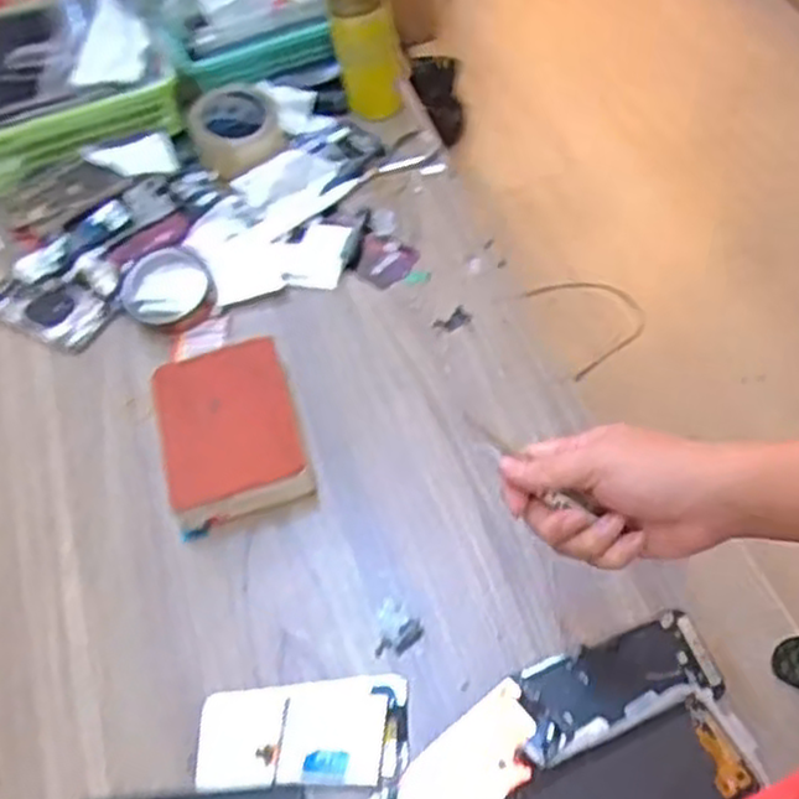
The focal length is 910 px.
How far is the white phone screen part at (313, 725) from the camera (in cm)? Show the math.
Edges: (197, 736), (406, 729)
Actual span ~ 15.5 cm
Span in pixels = sqrt((406 - 197)**2 + (736 - 729)**2) = 209 px
Distance from the camera = focal length * actual span / span in pixels = 910 * 15.5 / 209 = 67.5 cm
